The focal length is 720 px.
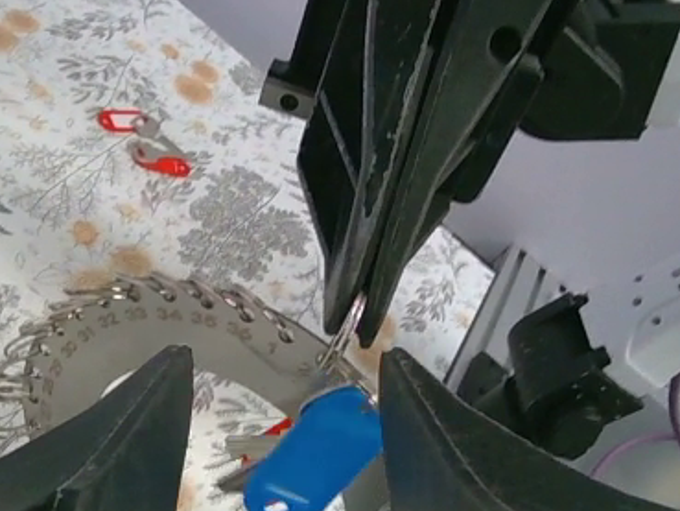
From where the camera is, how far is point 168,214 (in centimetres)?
55.6

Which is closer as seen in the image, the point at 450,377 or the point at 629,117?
the point at 629,117

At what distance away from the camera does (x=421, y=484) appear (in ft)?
0.345

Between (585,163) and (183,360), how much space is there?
2.288ft

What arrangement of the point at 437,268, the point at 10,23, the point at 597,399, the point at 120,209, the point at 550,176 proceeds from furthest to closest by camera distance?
1. the point at 550,176
2. the point at 437,268
3. the point at 10,23
4. the point at 120,209
5. the point at 597,399

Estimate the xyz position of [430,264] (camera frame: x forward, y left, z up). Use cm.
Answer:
(71.4, -8.8, -0.9)

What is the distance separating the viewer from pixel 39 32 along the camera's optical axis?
2.004 ft

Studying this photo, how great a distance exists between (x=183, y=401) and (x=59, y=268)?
363 millimetres

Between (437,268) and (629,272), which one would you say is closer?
(437,268)

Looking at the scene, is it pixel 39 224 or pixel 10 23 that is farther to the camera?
pixel 10 23

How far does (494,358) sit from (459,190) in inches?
18.33

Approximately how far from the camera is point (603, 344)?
0.460m

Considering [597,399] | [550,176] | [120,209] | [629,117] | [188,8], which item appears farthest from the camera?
[188,8]

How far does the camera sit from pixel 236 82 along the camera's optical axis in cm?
73.4

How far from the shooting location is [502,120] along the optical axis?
219 mm

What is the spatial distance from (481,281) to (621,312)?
288mm

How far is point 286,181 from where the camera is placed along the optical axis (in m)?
0.671

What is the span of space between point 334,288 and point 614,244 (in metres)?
0.691

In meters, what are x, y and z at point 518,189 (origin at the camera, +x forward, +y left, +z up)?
(0.804, -0.196, 0.073)

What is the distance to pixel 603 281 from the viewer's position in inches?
32.22

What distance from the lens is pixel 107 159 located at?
55.7cm

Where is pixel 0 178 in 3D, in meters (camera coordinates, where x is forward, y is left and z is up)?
(0.487, 0.237, 0.054)

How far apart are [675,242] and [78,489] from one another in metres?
0.792
